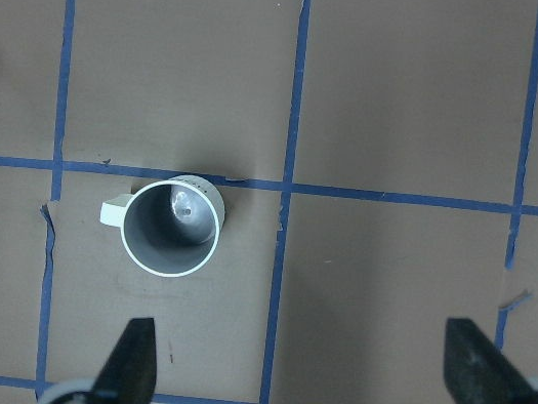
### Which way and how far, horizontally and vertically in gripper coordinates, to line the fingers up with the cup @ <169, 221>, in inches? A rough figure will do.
left: 4 inches, down: 2 inches

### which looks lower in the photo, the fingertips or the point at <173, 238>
the fingertips

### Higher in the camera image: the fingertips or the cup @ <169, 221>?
the cup @ <169, 221>

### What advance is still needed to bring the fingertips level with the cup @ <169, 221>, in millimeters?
333 millimeters

